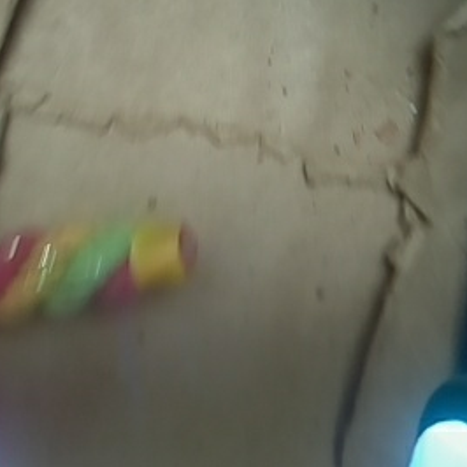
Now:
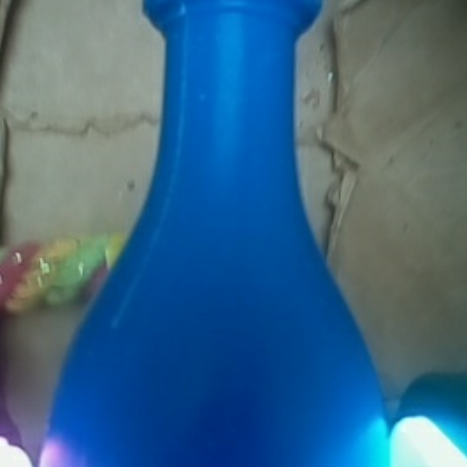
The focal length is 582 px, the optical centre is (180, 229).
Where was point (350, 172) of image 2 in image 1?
[419, 229]
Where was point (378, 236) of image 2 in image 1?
[440, 308]
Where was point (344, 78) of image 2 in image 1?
[435, 113]
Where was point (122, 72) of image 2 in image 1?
[163, 62]
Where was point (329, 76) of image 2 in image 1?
[412, 108]
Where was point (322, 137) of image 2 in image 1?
[392, 180]
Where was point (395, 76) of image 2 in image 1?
out of view
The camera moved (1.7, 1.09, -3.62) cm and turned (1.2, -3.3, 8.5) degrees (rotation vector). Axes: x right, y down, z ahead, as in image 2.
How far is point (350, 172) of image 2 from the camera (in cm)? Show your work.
Same point in image 1: (419, 229)
Lens distortion: small
With the camera's turn undone = (419, 229) rotated by (-1.2, 3.3, -8.5) degrees = (457, 203)
Parallax in x = 457 − 350 = 107 px
Pixels from centre = 457 − 180 = 277 px
Depth = (focal length × move right − pixels from centre × move ahead) ÷ parallax = (582 × 1.7 − 277 × (-3.62)) ÷ 107 = (989.4 − (-1002.74)) ÷ 107 = 1992.14 ÷ 107 = 18.6 cm
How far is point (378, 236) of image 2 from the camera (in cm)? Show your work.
Same point in image 1: (440, 308)
Lens distortion: small
With the camera's turn undone = (440, 308) rotated by (-1.2, 3.3, -8.5) degrees = (492, 280)
Parallax in x = 492 − 378 = 114 px
Pixels from centre = 492 − 180 = 312 px
Depth = (focal length × move right − pixels from centre × move ahead) ÷ parallax = (582 × 1.7 − 312 × (-3.62)) ÷ 114 = (989.4 − (-1129.44)) ÷ 114 = 2118.84 ÷ 114 = 18.6 cm
